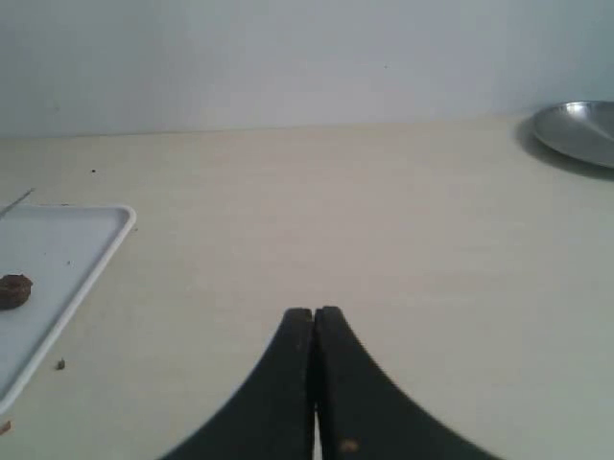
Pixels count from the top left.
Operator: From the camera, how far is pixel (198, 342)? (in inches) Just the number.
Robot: 13.9
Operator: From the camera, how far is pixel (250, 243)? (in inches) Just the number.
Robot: 17.8
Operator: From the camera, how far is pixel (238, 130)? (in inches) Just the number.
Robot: 26.6
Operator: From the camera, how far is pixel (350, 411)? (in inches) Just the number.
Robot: 2.9
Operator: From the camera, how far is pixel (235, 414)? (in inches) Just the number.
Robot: 2.9
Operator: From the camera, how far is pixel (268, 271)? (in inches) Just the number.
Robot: 16.4
